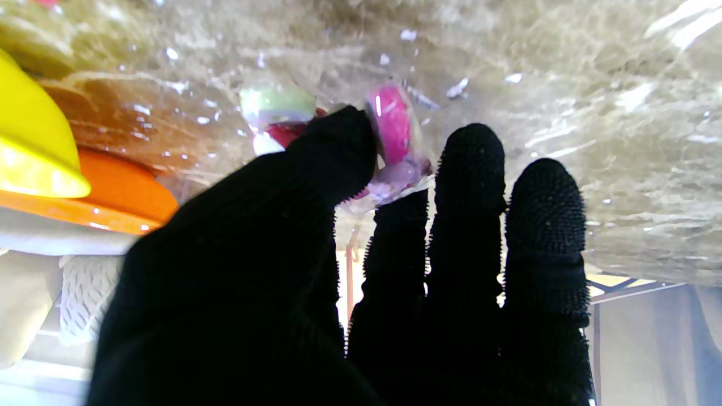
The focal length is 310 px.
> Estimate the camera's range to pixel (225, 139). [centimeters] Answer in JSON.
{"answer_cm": 19.4}
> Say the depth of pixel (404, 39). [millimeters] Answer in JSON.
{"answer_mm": 103}
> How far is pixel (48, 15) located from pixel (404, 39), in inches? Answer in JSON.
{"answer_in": 5.1}
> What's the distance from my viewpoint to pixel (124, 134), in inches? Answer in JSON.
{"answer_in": 8.1}
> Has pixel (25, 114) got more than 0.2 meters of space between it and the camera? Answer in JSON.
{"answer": false}
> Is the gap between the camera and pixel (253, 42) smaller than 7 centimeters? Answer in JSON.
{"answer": false}
